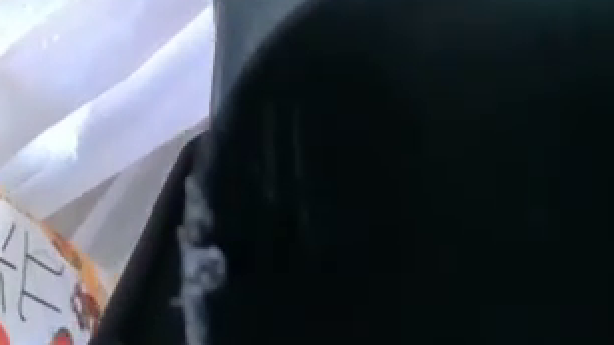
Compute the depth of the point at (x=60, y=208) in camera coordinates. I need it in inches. 10.9 in.
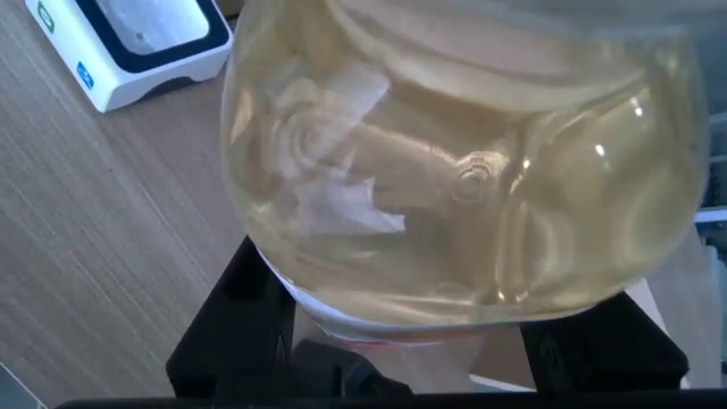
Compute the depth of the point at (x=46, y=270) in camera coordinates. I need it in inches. 10.5 in.
